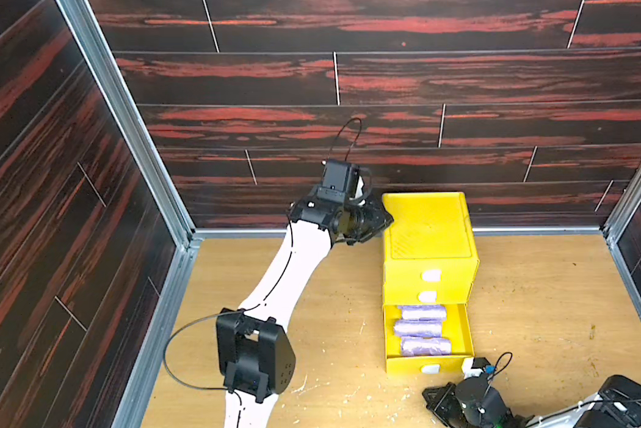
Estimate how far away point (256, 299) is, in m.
0.617
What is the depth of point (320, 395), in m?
0.941
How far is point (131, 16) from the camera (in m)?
0.827
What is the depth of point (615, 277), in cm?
114.0
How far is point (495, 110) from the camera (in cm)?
97.1
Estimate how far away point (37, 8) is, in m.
0.739
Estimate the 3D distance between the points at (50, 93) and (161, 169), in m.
0.328
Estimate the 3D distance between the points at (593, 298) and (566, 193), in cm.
28.3
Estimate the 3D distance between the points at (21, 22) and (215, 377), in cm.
63.8
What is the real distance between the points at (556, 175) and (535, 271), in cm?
24.5
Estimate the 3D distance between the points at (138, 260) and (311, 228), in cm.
58.2
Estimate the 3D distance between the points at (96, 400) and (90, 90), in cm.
60.9
